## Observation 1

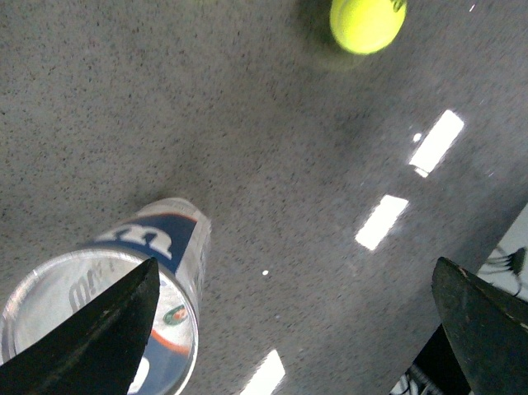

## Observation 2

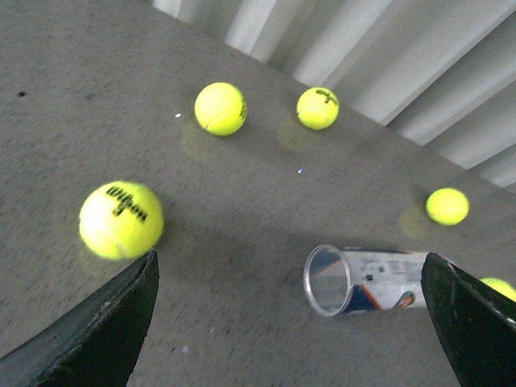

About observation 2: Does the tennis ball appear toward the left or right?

left

